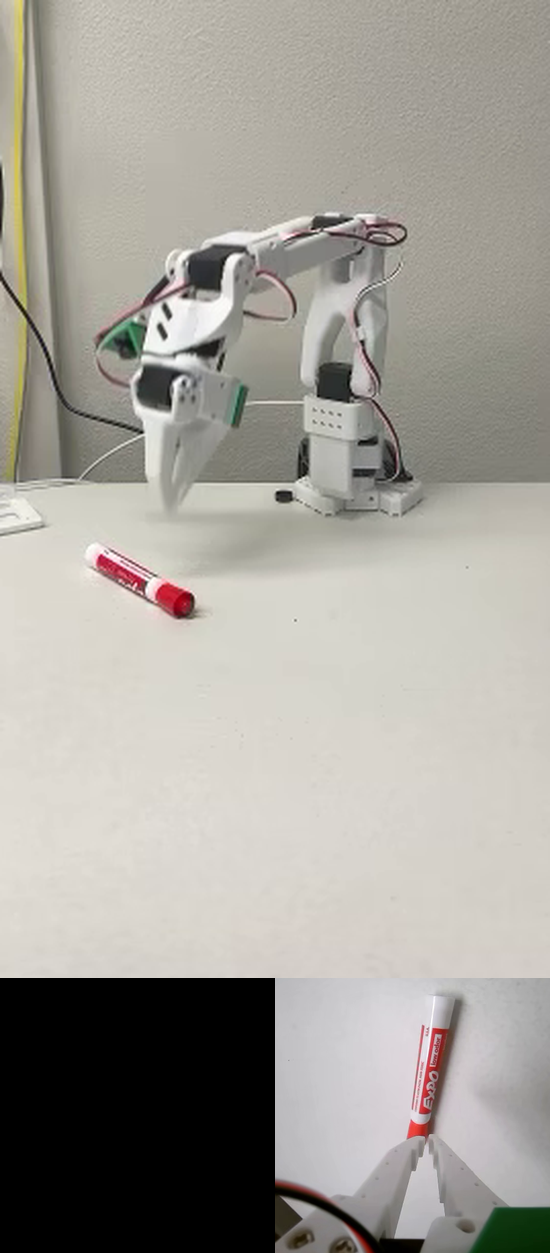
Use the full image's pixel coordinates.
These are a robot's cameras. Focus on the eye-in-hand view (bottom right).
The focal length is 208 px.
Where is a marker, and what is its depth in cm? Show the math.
Location: (431, 1067)
Edges: (417, 1065), (439, 1070)
Size in pixels = √((439 − 417)² + (1070 − 1065)²) = 23 px
True size ≈ 1.5 cm
Depth = focal length × true size ÷ size in pixels = 208 × 1.5 ÷ 23 = 13.6 cm
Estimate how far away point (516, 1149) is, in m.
0.157
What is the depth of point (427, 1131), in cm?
16.6
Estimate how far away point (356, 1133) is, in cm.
20.9
